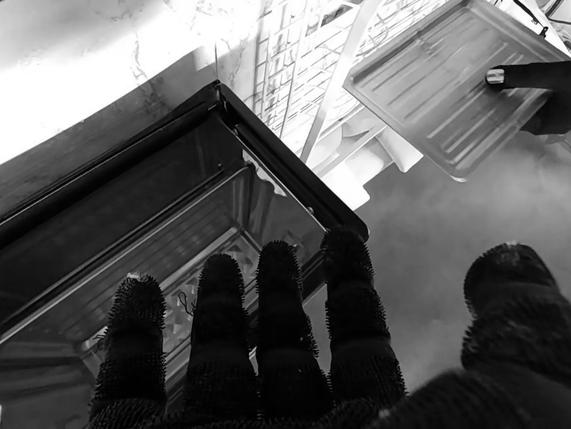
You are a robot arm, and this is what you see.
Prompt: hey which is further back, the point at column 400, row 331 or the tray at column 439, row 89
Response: point at column 400, row 331

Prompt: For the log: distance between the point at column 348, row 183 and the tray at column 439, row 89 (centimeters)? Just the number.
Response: 44.4

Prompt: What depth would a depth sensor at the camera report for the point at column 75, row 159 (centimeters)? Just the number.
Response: 25.0

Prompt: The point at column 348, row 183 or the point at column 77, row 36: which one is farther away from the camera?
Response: point at column 348, row 183

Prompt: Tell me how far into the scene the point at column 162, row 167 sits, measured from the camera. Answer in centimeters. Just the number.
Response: 28.2

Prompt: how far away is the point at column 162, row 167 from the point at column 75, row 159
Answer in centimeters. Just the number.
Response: 6.3

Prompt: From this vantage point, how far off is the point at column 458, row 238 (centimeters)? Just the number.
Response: 79.5

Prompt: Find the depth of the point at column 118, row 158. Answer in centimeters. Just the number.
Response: 23.2

